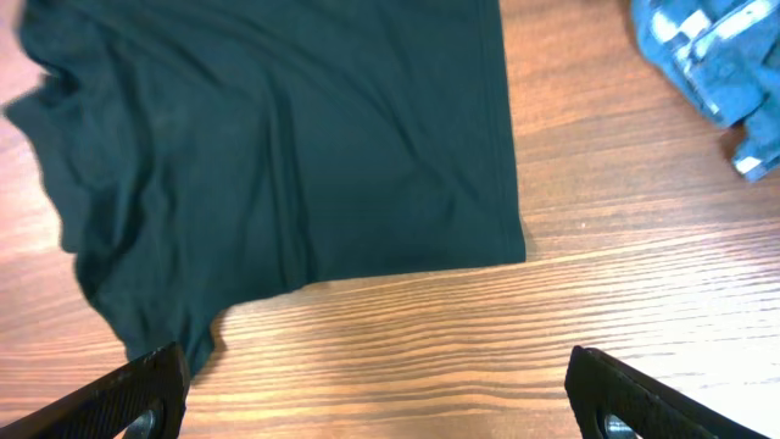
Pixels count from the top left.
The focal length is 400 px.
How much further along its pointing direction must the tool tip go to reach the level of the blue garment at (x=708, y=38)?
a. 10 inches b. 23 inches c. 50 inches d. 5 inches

a.

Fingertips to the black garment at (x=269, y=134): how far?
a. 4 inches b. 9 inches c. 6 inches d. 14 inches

d.

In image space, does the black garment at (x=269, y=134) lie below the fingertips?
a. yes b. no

b.

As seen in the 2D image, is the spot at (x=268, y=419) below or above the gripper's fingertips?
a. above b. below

b.

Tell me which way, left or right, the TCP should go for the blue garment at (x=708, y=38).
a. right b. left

a.

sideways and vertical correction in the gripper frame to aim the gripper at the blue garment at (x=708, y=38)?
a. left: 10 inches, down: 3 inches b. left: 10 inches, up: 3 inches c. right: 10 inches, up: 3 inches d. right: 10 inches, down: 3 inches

c.

